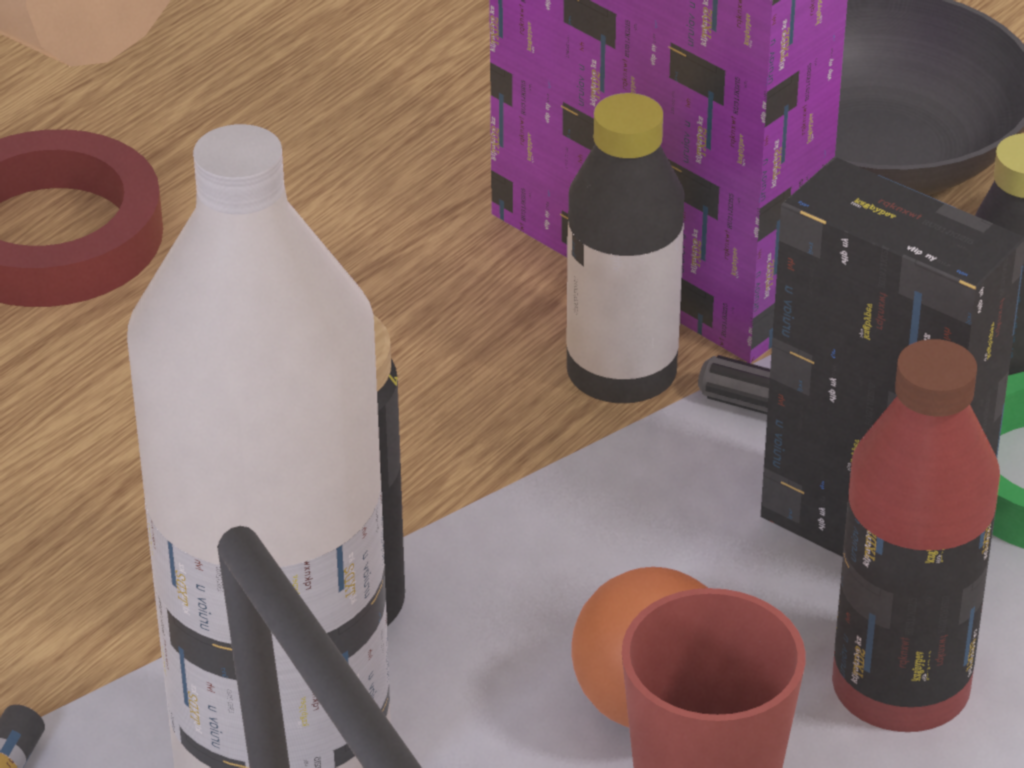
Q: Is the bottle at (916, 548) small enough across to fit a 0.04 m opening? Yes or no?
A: no
